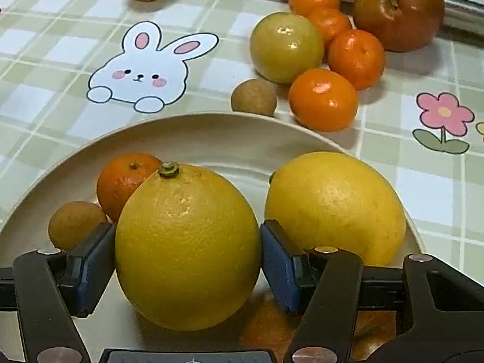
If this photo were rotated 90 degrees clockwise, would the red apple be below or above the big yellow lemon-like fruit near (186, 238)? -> Below
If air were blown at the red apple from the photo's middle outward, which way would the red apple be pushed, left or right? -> Right
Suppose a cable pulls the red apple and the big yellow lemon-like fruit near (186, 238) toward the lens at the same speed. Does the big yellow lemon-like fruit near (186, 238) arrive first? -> Yes
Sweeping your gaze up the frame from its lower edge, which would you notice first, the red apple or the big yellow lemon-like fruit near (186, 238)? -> The big yellow lemon-like fruit
